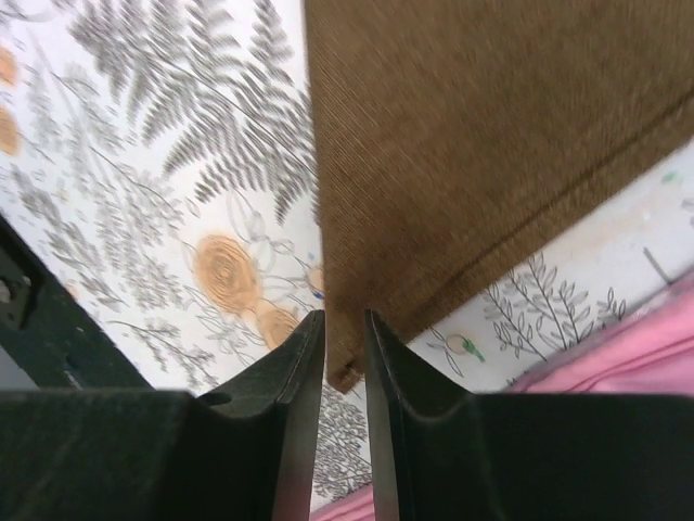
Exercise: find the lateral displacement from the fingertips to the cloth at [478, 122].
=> right: 0.042 metres
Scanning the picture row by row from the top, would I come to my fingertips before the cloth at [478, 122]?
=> no
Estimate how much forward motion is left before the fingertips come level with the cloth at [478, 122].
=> 0.039 metres
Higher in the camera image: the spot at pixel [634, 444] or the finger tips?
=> the finger tips
